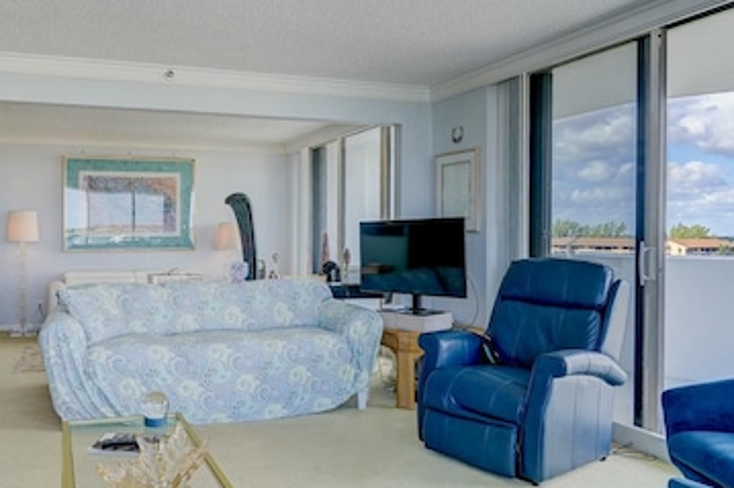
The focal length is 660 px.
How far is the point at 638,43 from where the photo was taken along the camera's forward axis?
4030 mm

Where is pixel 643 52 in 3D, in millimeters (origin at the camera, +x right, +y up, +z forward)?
(1551, 1101, 3994)

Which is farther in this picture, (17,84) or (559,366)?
(17,84)

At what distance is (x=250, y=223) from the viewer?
7795 millimetres

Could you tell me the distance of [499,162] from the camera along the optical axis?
5.15m

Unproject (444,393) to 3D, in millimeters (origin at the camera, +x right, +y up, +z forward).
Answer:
(389, -777, 3544)

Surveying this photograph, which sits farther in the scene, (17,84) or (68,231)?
(68,231)

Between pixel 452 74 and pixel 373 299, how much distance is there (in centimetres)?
203

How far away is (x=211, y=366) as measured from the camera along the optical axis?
13.1ft

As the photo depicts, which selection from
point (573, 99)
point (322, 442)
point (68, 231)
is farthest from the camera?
point (68, 231)

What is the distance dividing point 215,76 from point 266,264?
14.2ft

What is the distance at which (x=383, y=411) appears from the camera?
4.49 m

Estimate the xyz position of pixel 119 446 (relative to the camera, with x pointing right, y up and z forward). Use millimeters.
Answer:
(-920, -751, 2367)

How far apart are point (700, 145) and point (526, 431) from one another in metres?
1.84

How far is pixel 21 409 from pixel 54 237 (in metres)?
4.26

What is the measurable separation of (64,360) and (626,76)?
3716mm

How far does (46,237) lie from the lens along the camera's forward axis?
25.8ft

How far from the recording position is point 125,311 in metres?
4.30

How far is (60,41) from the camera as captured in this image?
4.09m

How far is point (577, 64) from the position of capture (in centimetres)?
452

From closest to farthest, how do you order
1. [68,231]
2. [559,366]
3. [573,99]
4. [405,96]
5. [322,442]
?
[559,366] < [322,442] < [573,99] < [405,96] < [68,231]

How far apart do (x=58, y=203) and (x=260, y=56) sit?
4624 mm

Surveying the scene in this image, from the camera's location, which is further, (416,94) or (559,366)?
(416,94)
